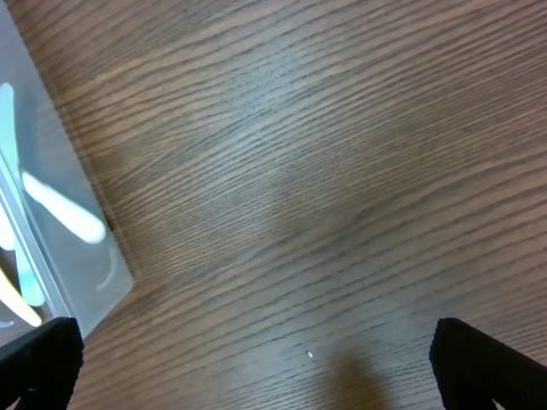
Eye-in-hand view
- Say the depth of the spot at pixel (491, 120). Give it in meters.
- 0.250 meters
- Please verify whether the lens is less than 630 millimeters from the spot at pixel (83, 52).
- Yes
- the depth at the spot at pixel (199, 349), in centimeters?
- 29.5 centimeters
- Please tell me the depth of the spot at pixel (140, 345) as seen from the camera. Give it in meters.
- 0.299 meters
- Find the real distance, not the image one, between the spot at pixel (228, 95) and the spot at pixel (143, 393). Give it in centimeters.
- 25.5 centimeters
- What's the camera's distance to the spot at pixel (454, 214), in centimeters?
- 26.1 centimeters
